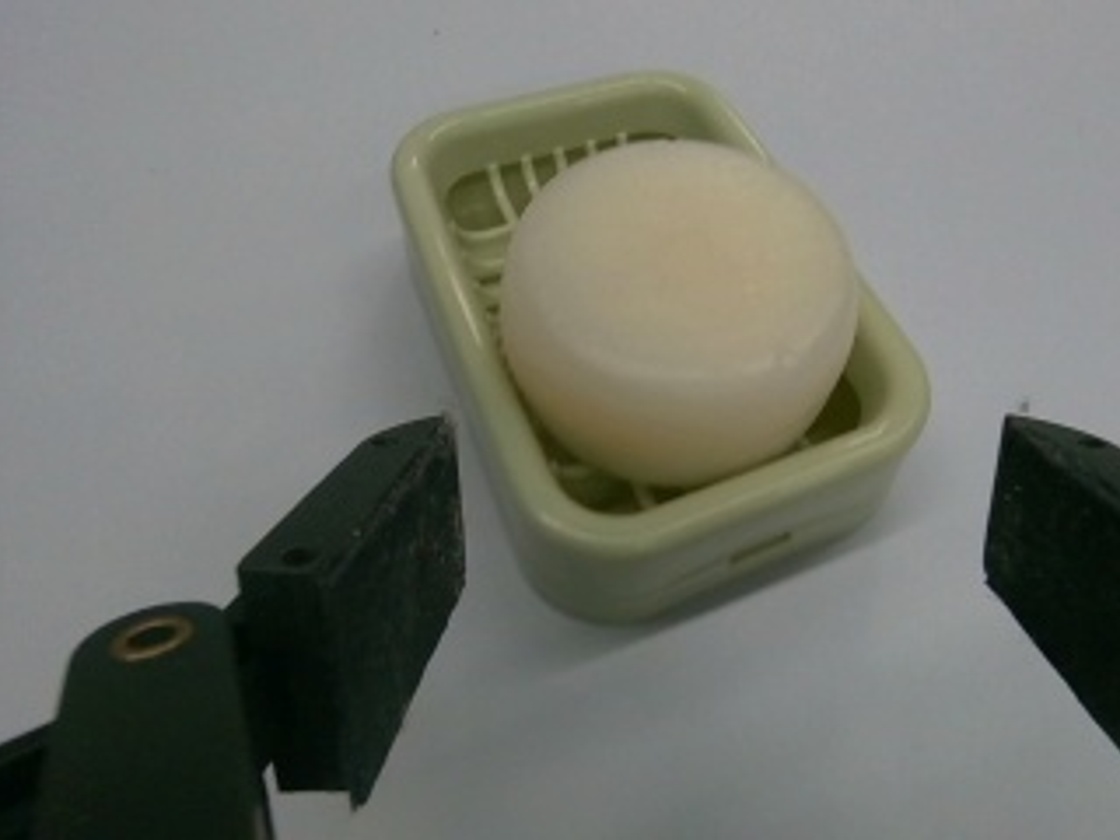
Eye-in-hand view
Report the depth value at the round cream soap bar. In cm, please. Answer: The round cream soap bar is at a depth of 13 centimetres.
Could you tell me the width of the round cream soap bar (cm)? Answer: A gripper closing on the round cream soap bar needs an opening of about 6 centimetres.
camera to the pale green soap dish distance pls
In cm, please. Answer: The scene depth at the pale green soap dish is 14 centimetres.
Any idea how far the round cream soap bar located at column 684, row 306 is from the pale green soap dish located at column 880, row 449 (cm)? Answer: The actual distance between the round cream soap bar and the pale green soap dish is close to 4 centimetres.
